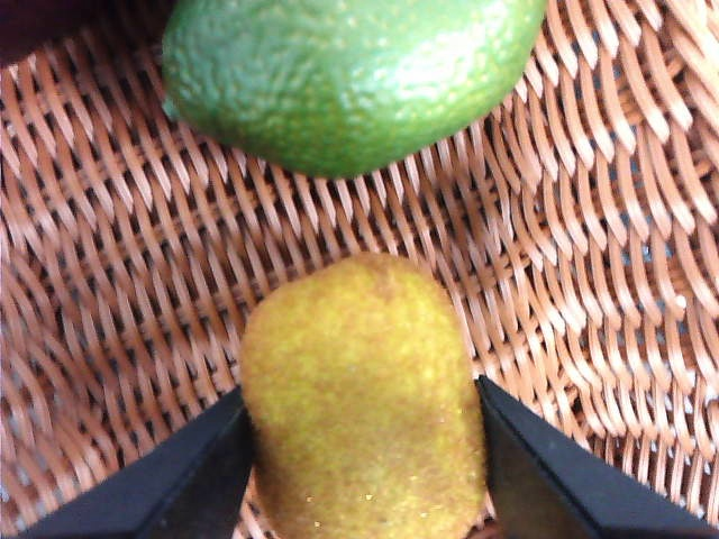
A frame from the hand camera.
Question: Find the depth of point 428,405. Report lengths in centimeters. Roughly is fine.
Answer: 10 centimeters

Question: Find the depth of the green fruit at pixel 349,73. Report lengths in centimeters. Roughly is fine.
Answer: 10 centimeters

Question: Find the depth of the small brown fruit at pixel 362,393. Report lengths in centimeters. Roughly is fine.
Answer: 10 centimeters

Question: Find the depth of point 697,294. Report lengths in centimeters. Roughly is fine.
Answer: 11 centimeters

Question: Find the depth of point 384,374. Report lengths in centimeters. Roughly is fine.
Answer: 10 centimeters

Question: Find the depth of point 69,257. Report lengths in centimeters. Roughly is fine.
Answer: 14 centimeters

